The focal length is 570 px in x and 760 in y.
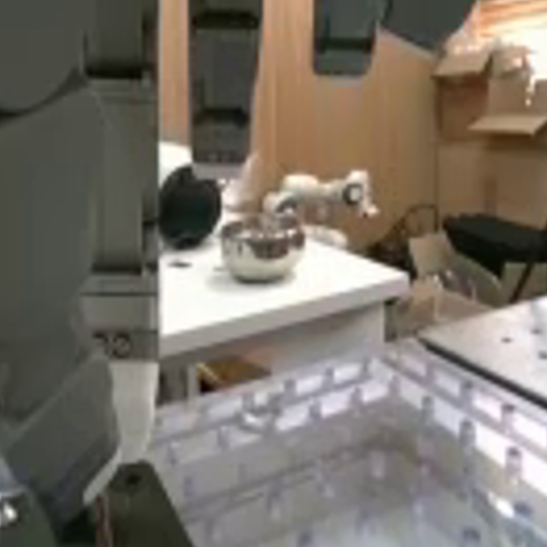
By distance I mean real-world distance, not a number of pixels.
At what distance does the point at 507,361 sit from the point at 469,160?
3079 mm

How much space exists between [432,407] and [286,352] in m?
0.401

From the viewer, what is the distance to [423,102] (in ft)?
10.754

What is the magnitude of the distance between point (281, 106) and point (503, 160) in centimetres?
116.7

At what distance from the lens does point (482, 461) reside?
0.253 metres

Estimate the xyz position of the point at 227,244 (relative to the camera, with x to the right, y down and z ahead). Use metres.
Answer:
(-0.061, -0.029, 0.745)

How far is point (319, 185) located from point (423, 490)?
2500 millimetres

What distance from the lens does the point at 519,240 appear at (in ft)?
7.623

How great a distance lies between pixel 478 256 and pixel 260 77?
3.726 feet

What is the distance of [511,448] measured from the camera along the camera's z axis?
26.1 centimetres

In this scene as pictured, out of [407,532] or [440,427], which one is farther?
[440,427]

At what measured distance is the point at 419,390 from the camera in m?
0.310

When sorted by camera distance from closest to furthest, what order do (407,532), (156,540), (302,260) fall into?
(156,540), (407,532), (302,260)

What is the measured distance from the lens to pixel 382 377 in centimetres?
32.5

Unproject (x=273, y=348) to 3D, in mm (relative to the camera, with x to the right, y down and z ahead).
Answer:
(-2, 65, 675)

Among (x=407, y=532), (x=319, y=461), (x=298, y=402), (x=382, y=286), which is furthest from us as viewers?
(x=382, y=286)

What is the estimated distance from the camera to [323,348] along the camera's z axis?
28.24 inches

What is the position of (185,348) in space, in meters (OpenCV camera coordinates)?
(-0.094, 0.060, 0.609)

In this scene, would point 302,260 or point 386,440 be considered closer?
point 386,440

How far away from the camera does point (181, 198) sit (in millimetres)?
909

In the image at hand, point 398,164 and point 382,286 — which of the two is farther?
point 398,164

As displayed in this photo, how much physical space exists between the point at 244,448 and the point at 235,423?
0.072ft

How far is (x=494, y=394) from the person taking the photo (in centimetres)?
30.2
